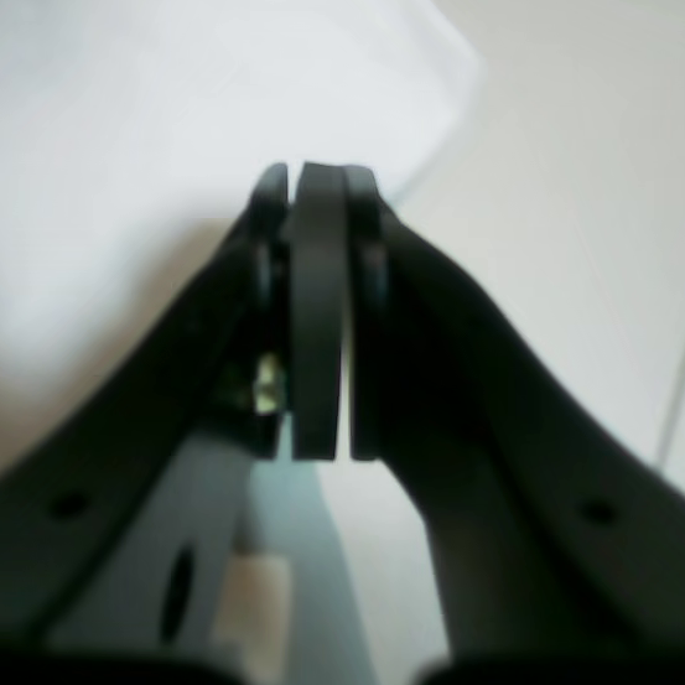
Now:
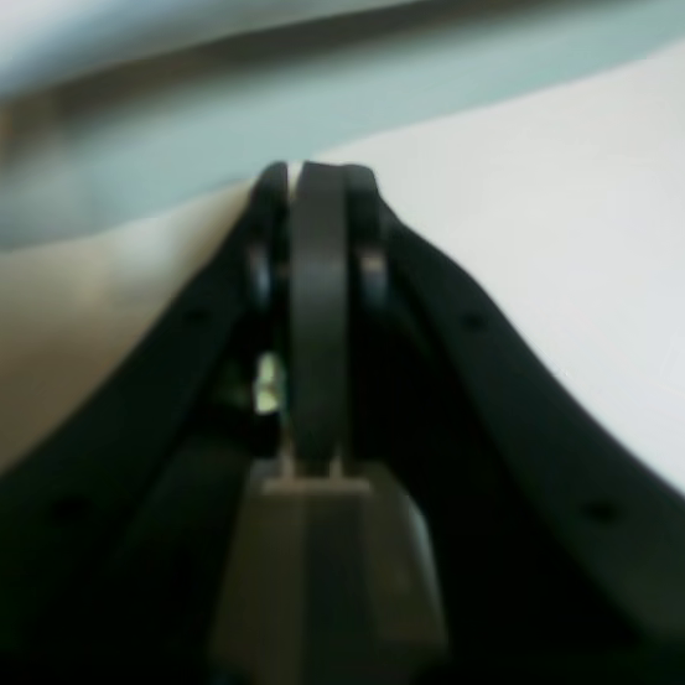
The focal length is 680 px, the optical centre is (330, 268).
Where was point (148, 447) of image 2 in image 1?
on the gripper
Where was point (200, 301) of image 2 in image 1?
on the gripper
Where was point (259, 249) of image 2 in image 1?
on the gripper
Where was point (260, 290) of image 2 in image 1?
on the gripper
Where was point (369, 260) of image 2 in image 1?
on the gripper
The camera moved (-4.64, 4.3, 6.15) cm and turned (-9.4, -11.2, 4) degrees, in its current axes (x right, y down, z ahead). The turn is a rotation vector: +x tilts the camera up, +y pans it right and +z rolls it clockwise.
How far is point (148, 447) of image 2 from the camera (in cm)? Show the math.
Match in image 1: it moves with the camera, so can't triangulate
Depth by eye ≈ 6.4 cm
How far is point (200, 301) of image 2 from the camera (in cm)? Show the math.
Match in image 1: it moves with the camera, so can't triangulate
Depth by eye ≈ 8.7 cm
